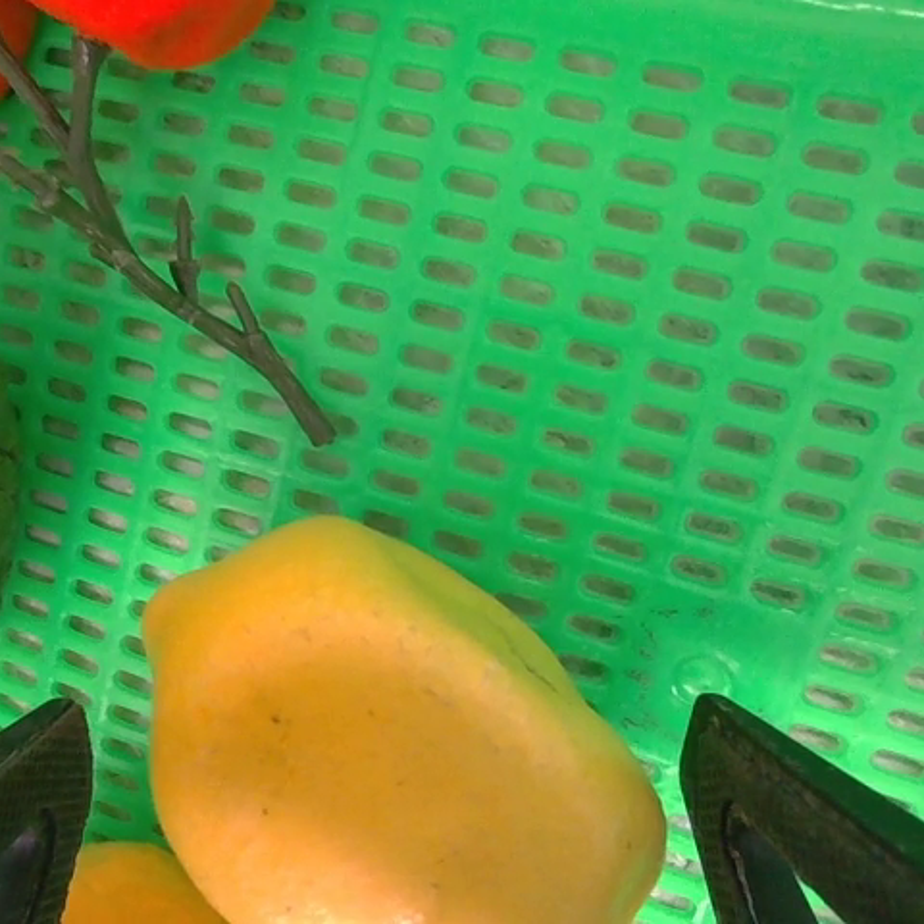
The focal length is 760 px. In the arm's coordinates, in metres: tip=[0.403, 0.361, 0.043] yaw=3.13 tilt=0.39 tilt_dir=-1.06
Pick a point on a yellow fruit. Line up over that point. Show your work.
Yellow fruit: pixel (382, 755)
Where the gripper would land: (385, 738)
Error right in the image ≈ 0.003 m
Error up in the image ≈ 0.005 m, after correcting for the viewing angle (in raw pixels, the point is below the landing spot)
Image right, in the arm's axes = (cos(yaw), sin(yaw)) = (cos(3.13), sin(3.13)) = (-1.000, 0.012)
Image up, in the arm's axes = (-sin(yaw), cos(yaw)) = (-0.012, -1.000)
Move = error right · image right + error up · image up = 0.003 · (-1.000, 0.012) + 0.005 · (-0.012, -1.000) = (-0.003, -0.005) m
Target = tip + move = (0.403, 0.361) + (-0.003, -0.005) = (0.400, 0.356) m
Distance to move = √((-0.003)² + (-0.005)²) = 0.006 m
Already lined up (within 0.02 m)? 0.006 < 0.02, so yes
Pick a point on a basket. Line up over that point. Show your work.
Basket: pixel (616, 274)
Where the gripper would land: (385, 738)
Error right in the image ≈ 0.029 m
Error up in the image ≈ 0.060 m
Image right, in the arm's axes = (cos(yaw), sin(yaw)) = (cos(3.13), sin(3.13)) = (-1.000, 0.012)
Image up, in the arm's axes = (-sin(yaw), cos(yaw)) = (-0.012, -1.000)
Move = error right · image right + error up · image up = 0.029 · (-1.000, 0.012) + 0.060 · (-0.012, -1.000) = (-0.030, -0.060) m
Target = tip + move = (0.403, 0.361) + (-0.030, -0.060) = (0.373, 0.301) m
Distance to move = √((-0.030)² + (-0.060)²) = 0.067 m
Already lined up (within 0.02 m)? 0.067 ≥ 0.02, so no
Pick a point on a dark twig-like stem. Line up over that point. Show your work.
Dark twig-like stem: pixel (95, 216)
Where the gripper would land: (385, 738)
Error right in the image ≈ -0.047 m
Error up in the image ≈ 0.069 m
Image right, in the arm's axes = (cos(yaw), sin(yaw)) = (cos(3.13), sin(3.13)) = (-1.000, 0.012)
Image up, in the arm's axes = (-sin(yaw), cos(yaw)) = (-0.012, -1.000)
Move = error right · image right + error up · image up = -0.047 · (-1.000, 0.012) + 0.069 · (-0.012, -1.000) = (0.046, -0.070) m
Target = tip + move = (0.403, 0.361) + (0.046, -0.070) = (0.449, 0.291) m
Distance to move = √(0.046² + (-0.070)²) = 0.084 m
Already lined up (within 0.02 m)? 0.084 ≥ 0.02, so no
